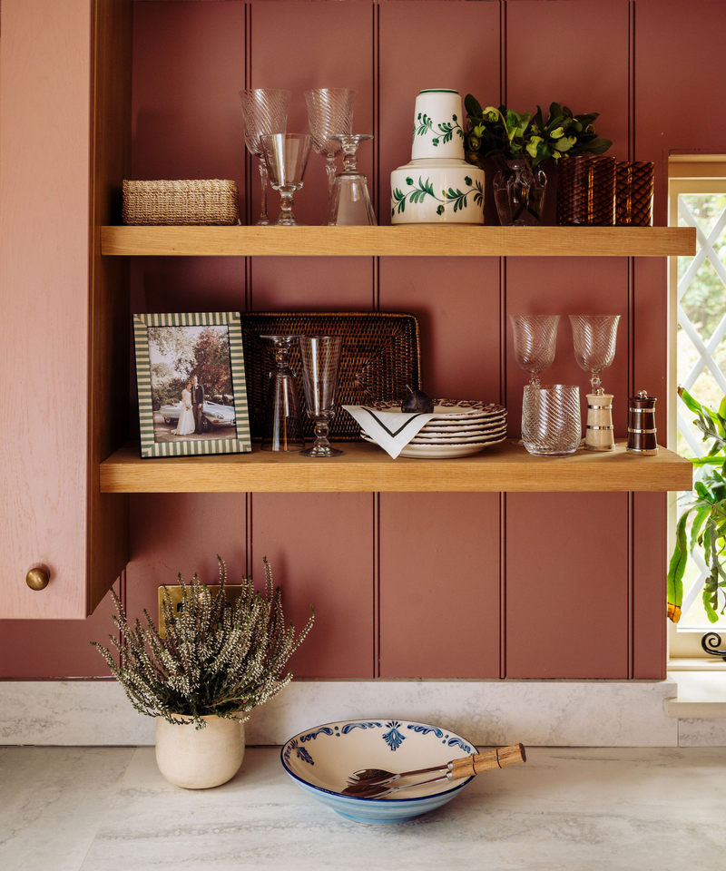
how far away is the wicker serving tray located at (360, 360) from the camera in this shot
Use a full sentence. The wicker serving tray located at (360, 360) has a depth from the camera of 6.3 feet.
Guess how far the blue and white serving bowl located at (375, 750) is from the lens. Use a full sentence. The blue and white serving bowl located at (375, 750) lies at roughly 6.2 feet from the camera.
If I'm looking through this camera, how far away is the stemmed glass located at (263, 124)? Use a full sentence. The camera sees the stemmed glass located at (263, 124) at a depth of 5.9 feet.
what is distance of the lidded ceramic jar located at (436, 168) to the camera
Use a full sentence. The camera is separated from the lidded ceramic jar located at (436, 168) by 5.8 feet.
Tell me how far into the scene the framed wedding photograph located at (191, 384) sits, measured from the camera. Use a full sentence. Along the camera's viewing axis, the framed wedding photograph located at (191, 384) is 6.0 feet out.
